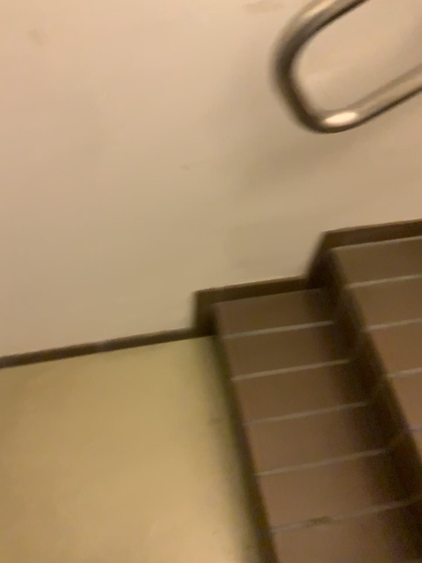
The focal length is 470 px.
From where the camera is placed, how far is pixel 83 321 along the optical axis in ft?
3.83

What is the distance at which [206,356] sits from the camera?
1329 mm

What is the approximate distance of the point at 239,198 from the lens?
91 centimetres

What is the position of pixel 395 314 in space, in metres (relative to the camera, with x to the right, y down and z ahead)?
(0.39, 0.08, 1.00)

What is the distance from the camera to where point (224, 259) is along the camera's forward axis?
1.08 metres

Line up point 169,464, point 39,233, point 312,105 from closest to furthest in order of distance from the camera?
point 312,105 → point 39,233 → point 169,464

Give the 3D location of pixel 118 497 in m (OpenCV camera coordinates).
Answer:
(-0.21, 0.52, 1.11)

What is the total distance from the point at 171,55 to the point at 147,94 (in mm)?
68

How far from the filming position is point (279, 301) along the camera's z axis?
122 centimetres

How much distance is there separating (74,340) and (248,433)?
51 cm

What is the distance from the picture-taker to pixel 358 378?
107 centimetres

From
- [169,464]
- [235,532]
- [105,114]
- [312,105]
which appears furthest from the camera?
[169,464]

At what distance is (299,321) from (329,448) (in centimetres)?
31

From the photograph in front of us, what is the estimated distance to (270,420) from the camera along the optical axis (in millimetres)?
1053

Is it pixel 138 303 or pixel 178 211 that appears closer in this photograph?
pixel 178 211

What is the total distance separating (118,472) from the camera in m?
1.14

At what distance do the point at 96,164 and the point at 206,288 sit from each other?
478 millimetres

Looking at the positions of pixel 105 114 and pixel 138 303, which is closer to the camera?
pixel 105 114

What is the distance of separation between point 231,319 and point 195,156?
0.51 m

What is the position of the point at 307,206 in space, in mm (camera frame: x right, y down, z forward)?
(202, -143, 979)

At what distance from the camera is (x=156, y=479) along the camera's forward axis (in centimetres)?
114

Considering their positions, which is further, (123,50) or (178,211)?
(178,211)

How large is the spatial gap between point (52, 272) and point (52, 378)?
0.40 m
